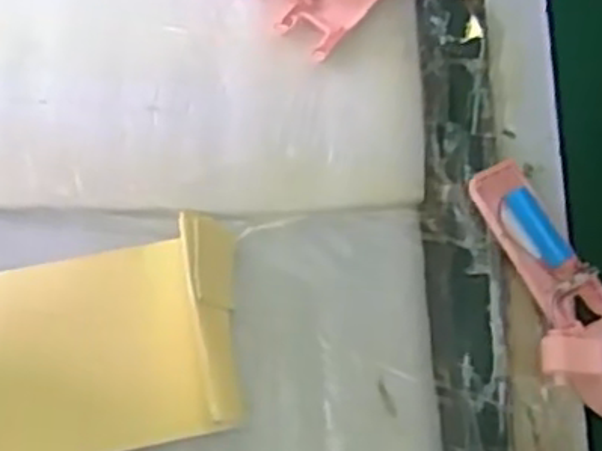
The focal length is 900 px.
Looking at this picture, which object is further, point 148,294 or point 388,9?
point 388,9

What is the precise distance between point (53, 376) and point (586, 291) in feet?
0.99

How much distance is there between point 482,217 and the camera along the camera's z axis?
0.55m

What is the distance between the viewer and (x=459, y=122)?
22.65 inches

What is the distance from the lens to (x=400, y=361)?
52.2 centimetres

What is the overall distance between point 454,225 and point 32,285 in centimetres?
24.9

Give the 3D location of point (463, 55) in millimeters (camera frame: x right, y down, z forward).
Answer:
(103, -110, 596)

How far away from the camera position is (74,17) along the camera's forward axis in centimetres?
54.8

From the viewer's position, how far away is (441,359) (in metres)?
0.53

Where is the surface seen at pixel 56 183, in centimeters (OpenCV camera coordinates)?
(-14.3, -2.5, 51.5)

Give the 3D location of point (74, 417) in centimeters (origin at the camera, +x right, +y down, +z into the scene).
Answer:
(-12.1, 10.3, 47.6)

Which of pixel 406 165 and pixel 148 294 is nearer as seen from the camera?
pixel 148 294

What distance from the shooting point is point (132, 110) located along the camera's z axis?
0.54 metres

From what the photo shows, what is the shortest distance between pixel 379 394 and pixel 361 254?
80mm

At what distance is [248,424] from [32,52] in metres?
0.26

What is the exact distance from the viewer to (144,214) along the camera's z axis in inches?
20.49

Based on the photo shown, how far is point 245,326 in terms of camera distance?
20.27 inches

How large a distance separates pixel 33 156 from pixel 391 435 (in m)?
0.26

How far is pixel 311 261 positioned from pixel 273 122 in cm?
8.8

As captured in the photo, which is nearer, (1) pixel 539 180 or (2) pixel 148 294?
(2) pixel 148 294

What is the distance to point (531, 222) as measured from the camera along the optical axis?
54.6 cm
